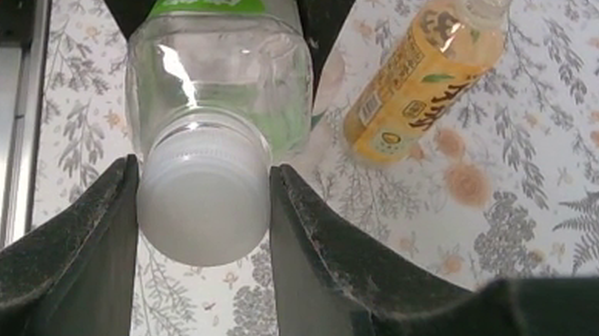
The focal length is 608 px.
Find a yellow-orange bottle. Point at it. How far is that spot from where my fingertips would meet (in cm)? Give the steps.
Where the fingertips would meet: at (205, 176), depth ~ 14.9 cm
Yellow-orange bottle: at (428, 73), depth ~ 41.3 cm
Ahead = object depth - fingertip depth = 41.3 - 14.9 = 26.4 cm
Right of the fingertips ~ 14.9 cm
Down from the fingertips ~ -3.6 cm
Straight-line distance = sqrt(ahead**2 + right**2 + down**2) = sqrt(26.4**2 + 14.9**2 + (-3.6)**2) = 30.5 cm
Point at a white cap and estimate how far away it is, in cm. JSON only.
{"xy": [204, 201], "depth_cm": 13.9}
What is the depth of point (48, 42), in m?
0.564
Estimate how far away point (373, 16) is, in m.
0.633
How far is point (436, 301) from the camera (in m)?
0.069
